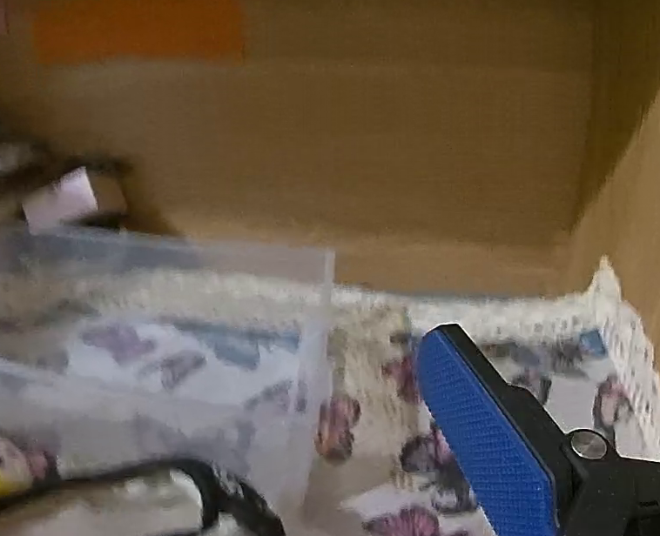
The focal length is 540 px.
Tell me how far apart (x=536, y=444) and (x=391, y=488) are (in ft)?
0.750

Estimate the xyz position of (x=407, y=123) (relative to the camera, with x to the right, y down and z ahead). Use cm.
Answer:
(7.1, -12.2, 45.5)

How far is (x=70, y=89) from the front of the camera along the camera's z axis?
1.451 ft

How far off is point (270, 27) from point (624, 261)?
0.348 meters

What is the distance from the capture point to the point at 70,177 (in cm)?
41.2

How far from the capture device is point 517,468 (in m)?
0.081

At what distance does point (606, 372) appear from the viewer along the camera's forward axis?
0.359m

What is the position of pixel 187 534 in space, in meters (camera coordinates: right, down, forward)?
(-0.050, 0.109, 0.192)

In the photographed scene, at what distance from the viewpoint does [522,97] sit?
0.439m

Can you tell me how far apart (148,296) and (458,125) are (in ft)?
0.996

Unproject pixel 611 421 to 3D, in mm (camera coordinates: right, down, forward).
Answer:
(194, 107, 318)

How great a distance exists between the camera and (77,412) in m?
0.246

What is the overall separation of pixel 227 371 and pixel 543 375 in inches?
8.78

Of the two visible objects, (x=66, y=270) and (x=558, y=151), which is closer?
(x=66, y=270)

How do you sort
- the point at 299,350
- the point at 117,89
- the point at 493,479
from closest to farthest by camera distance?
the point at 493,479 < the point at 299,350 < the point at 117,89

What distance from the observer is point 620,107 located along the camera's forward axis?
1.234 feet

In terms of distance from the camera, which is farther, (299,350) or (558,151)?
(558,151)

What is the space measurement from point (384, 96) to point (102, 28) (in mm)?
261

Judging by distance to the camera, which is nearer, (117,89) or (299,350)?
(299,350)

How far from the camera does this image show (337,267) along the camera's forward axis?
51.6 centimetres

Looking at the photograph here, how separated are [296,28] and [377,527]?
37.5 centimetres

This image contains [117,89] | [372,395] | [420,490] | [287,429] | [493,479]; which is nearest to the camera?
[493,479]

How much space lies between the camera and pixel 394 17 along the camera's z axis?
413mm
